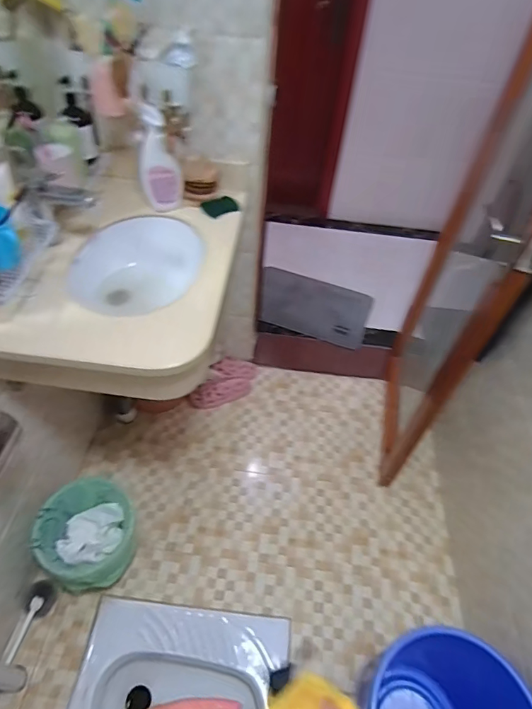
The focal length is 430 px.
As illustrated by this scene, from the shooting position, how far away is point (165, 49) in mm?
946

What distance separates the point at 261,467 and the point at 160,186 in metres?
0.984

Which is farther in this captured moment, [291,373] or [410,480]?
[291,373]

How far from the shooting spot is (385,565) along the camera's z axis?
4.348ft

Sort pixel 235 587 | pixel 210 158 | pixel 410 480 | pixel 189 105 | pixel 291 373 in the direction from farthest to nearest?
pixel 291 373, pixel 410 480, pixel 235 587, pixel 210 158, pixel 189 105

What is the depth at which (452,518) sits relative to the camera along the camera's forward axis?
1382mm

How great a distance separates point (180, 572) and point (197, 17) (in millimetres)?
1417

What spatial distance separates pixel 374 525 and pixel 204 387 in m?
0.789

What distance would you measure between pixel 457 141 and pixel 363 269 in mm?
748

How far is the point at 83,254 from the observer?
3.375 feet

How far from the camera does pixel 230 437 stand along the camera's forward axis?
1.620 m

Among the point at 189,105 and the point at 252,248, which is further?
the point at 252,248

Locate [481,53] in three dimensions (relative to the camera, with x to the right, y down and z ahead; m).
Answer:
(0.884, -1.235, 1.777)

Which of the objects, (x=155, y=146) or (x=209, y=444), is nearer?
(x=155, y=146)

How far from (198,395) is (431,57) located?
5.525 ft

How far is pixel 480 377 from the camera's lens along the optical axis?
4.128 feet

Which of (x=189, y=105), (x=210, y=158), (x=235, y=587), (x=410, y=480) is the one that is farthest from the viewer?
(x=410, y=480)

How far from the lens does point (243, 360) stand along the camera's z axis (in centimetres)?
183.0

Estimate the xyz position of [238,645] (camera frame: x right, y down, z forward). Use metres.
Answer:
(-0.077, 0.823, 1.224)

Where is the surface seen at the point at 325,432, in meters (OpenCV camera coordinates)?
(0.227, 0.301, 1.667)

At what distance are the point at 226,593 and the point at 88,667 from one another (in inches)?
15.61

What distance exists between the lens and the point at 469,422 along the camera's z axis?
1.340 meters

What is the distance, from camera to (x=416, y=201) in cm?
223.9
